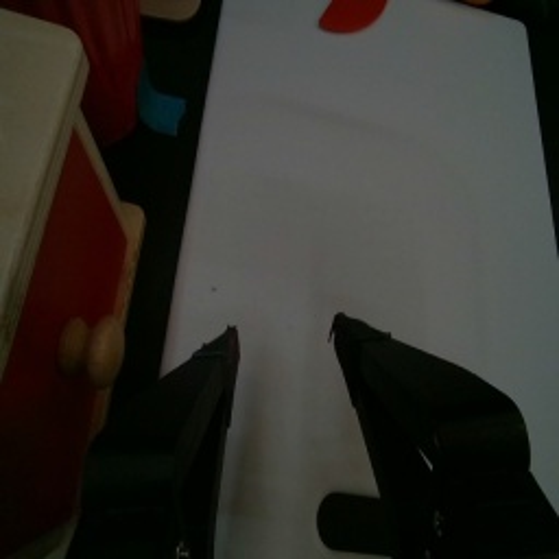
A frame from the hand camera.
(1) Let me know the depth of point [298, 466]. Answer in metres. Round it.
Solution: It's 0.17 metres away.
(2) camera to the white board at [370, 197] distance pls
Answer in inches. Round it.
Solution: 8 inches from the camera.
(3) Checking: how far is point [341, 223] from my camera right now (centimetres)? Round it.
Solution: The camera is 20 centimetres from point [341, 223].
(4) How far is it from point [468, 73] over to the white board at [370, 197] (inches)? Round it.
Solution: Roughly 5 inches.
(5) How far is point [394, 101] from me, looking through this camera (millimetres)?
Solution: It's roughly 229 millimetres from the lens.
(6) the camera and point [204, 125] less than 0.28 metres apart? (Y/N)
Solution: Y
